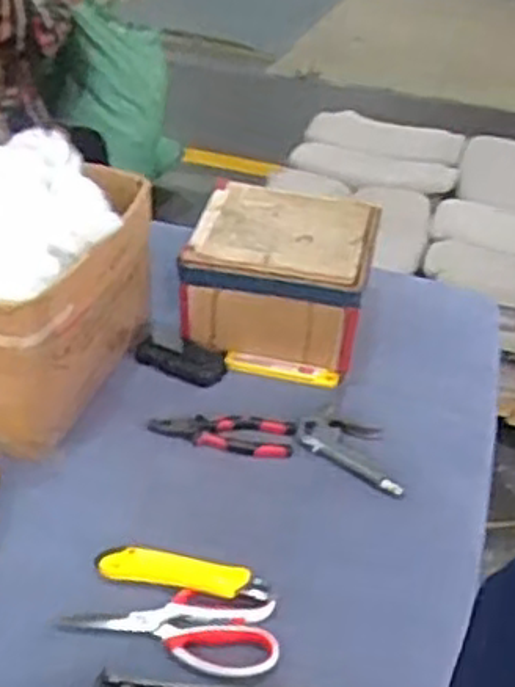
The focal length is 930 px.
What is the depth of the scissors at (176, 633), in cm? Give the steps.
Edge pixels: (58, 623), (267, 619)
Real size parallel to the image plane ~ 18.1 cm
Size in pixels = sqrt((267 - 58)**2 + (623 - 619)**2) = 209 px
Distance = focal length * real size / size in pixels = 930 * 18.1 / 209 = 80.5 cm
